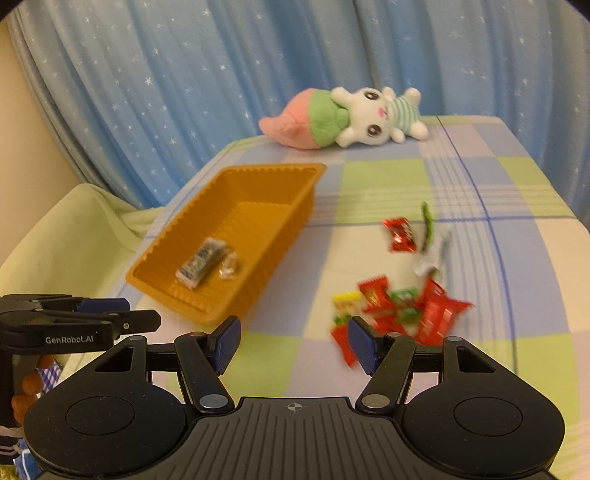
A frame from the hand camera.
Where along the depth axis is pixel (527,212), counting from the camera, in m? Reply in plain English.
Seen from the camera, pixel (527,212) lies at a depth of 0.280 m.
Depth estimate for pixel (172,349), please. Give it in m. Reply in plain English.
From the lens, pixel (172,349) is about 0.083 m away.
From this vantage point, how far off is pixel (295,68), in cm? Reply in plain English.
Seen from the camera, pixel (295,68) lies at a depth of 67.5 cm.
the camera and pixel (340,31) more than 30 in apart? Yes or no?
No
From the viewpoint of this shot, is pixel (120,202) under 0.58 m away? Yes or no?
No
